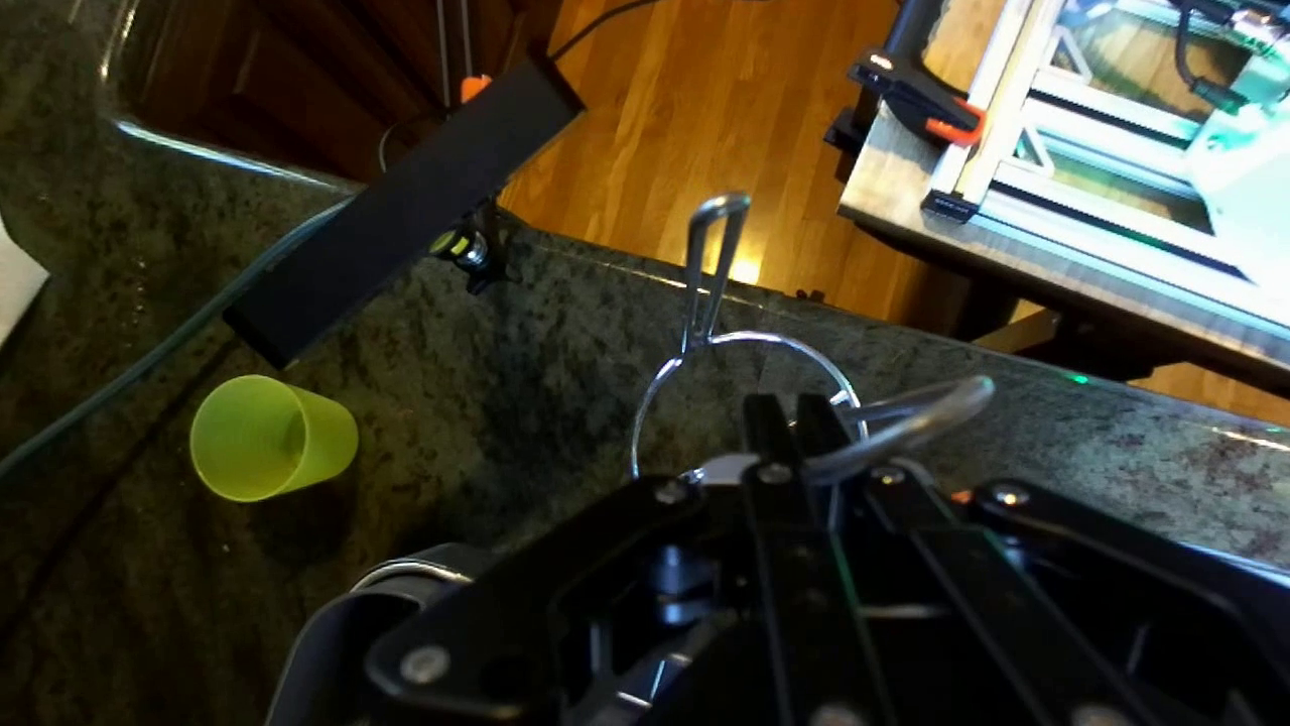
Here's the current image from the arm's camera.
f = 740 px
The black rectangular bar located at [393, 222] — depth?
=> 0.301 metres
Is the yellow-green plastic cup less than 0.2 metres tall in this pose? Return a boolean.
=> true
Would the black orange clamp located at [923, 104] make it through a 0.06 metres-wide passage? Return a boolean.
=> true
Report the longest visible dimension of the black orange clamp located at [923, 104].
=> 0.105 metres
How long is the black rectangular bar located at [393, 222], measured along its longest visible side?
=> 0.167 metres
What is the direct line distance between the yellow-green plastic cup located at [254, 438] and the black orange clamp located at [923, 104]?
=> 0.529 metres
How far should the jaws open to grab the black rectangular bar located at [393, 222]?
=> 0.031 metres
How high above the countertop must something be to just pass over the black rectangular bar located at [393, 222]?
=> 0.231 metres
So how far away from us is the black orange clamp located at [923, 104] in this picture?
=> 0.545 metres
